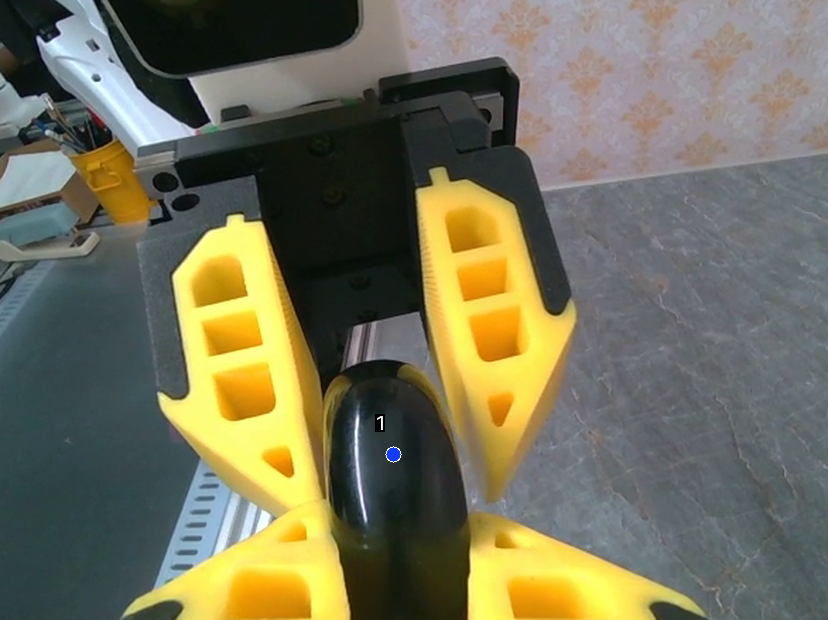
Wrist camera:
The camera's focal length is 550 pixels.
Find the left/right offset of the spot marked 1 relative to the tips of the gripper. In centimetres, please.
Roughly 0.3 cm to the left for the spot marked 1.
